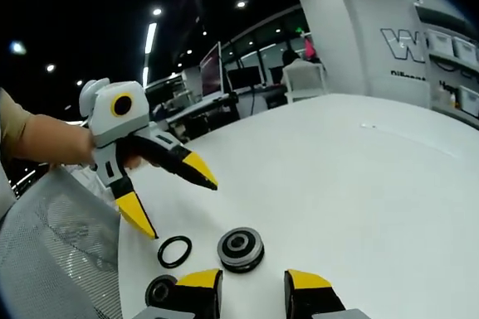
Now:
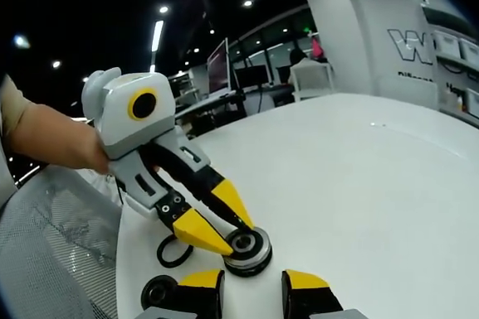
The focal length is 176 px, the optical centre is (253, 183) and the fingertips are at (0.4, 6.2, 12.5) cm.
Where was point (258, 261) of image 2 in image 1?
[251, 259]
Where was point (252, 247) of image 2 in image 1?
[246, 246]
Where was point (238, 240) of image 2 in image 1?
[233, 240]
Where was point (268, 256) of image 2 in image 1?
[260, 254]
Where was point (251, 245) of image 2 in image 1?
[244, 244]
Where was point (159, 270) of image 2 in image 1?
[160, 271]
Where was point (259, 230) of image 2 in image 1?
[251, 231]
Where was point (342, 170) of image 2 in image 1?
[333, 172]
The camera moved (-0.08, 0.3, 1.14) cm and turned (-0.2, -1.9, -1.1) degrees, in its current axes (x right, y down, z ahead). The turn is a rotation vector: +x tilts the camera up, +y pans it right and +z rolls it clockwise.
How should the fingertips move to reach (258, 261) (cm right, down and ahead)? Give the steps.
Same point in image 1: (251, 259)
Lens distortion: small
Without the rotation = (251, 259) rotated by (0.2, 1.9, 1.1) degrees = (255, 258)
Parallax in x = 255 − 258 = -3 px, too small to triangulate
Estimated depth ≈ 12.5 cm
Right of the camera ≈ 0.3 cm
Down from the camera ≈ 6.0 cm
Offset = (right, down, depth) − fingertips = (0.3, 6.0, 12.5) − (0.4, 6.2, 12.5) = (-0.1, -0.2, 0.0) cm
Between the fingers? yes
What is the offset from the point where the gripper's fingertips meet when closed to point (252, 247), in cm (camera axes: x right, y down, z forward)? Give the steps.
Same point in image 1: (246, 246)
Lens distortion: small
Without the rotation = (246, 246) rotated by (0.2, 1.9, 1.1) degrees = (251, 245)
Parallax in y = 245 − 247 = -2 px, too small to triangulate
Estimated depth ≈ 13.2 cm
Right of the camera ≈ -0.1 cm
Down from the camera ≈ 5.1 cm
Offset = (right, down, depth) − fingertips = (-0.1, 5.1, 13.2) − (0.4, 6.2, 12.5) = (-0.5, -1.1, 0.7) cm
Between the fingers? maybe
